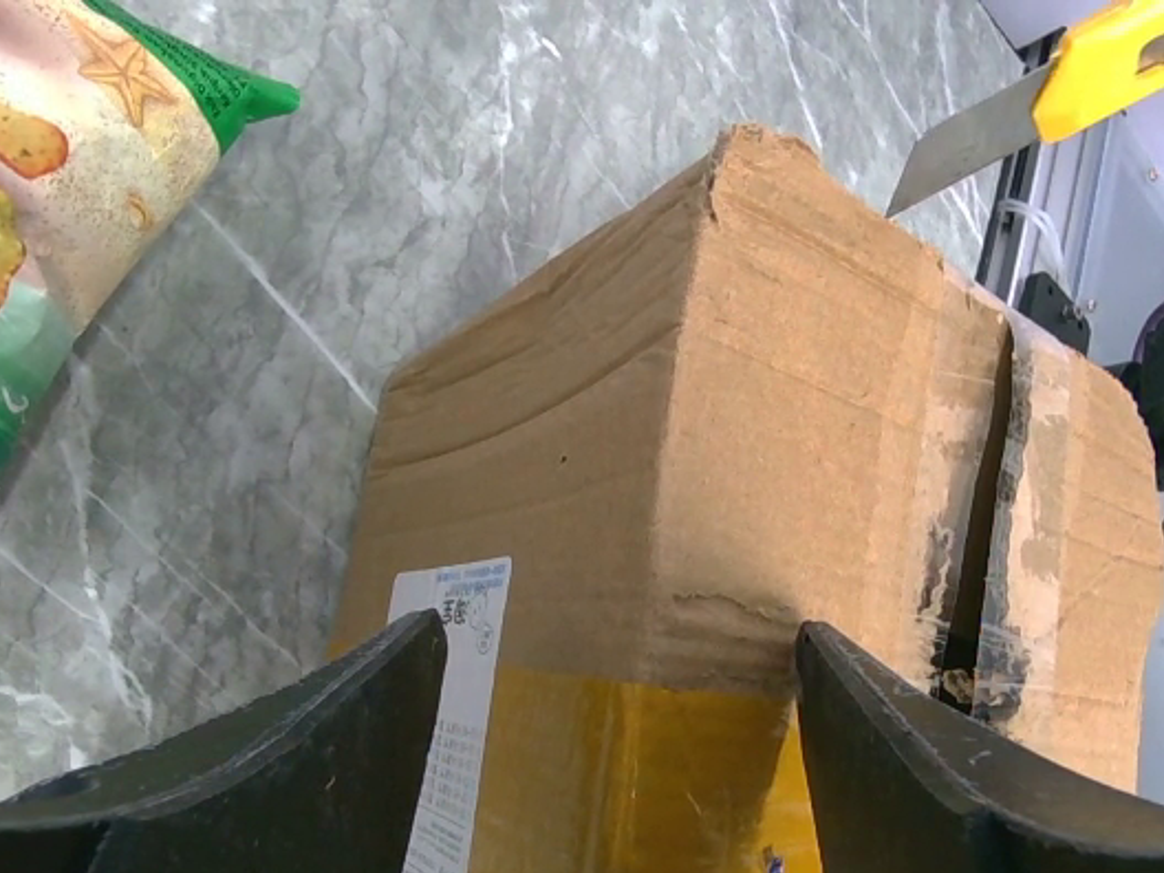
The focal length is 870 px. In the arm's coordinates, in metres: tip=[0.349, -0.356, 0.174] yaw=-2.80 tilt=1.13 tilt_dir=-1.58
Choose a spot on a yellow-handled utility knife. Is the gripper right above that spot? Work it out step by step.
Yellow-handled utility knife: pixel (1129, 49)
Spot straight below the gripper: (615, 637)
Gap right in the picture ≈ 0.063 m
Gap up in the picture ≈ 0.102 m
Picture right, in the arm's axes = (cos(yaw), sin(yaw)) = (cos(-2.80), sin(-2.80)) = (-0.942, -0.335)
Picture up, in the arm's axes = (-sin(yaw), cos(yaw)) = (0.335, -0.942)
Move = gap right * picture right + gap up * picture up = 0.063 * (-0.942, -0.335) + 0.102 * (0.335, -0.942) = (-0.025, -0.117) m
Goal = tip + move = (0.349, -0.356) + (-0.025, -0.117) = (0.324, -0.473) m
Length of the move = sqrt((-0.025)^2 + (-0.117)^2) = 0.120 m
Lined up (within 0.02 m)? 0.120 >= 0.02, so no
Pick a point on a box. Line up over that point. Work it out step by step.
Box: pixel (737, 424)
Spot straight below the gripper: (615, 637)
Gap right in the picture ≈ 0.010 m
Gap up in the picture ≈ 0.035 m
Picture right, in the arm's axes = (cos(yaw), sin(yaw)) = (cos(-2.80), sin(-2.80)) = (-0.942, -0.335)
Picture up, in the arm's axes = (-sin(yaw), cos(yaw)) = (0.335, -0.942)
Move = gap right * picture right + gap up * picture up = 0.010 * (-0.942, -0.335) + 0.035 * (0.335, -0.942) = (0.002, -0.036) m
Goal = tip + move = (0.349, -0.356) + (0.002, -0.036) = (0.351, -0.392) m
Length of the move = sqrt(0.002^2 + (-0.036)^2) = 0.036 m
Lined up already (within 0.02 m)? 0.036 >= 0.02, so no
